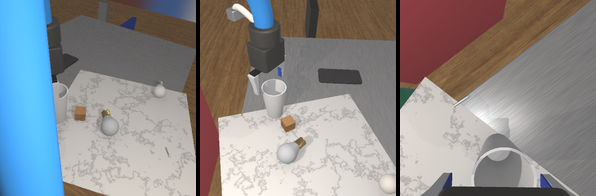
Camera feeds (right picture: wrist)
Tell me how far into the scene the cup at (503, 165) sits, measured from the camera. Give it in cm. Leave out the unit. 26.8
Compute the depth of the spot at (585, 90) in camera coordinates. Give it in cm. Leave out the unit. 29.8
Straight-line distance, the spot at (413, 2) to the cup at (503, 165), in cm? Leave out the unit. 55.4
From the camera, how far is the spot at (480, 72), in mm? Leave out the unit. 1214
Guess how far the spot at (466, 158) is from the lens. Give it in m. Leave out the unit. 0.285
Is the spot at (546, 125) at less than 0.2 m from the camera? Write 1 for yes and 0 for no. 0
